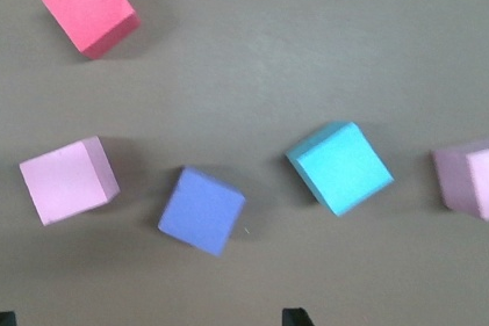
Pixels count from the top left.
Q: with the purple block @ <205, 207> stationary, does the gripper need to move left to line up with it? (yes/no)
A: no
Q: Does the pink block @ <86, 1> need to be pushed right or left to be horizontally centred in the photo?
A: right
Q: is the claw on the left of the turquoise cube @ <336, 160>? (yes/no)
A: yes
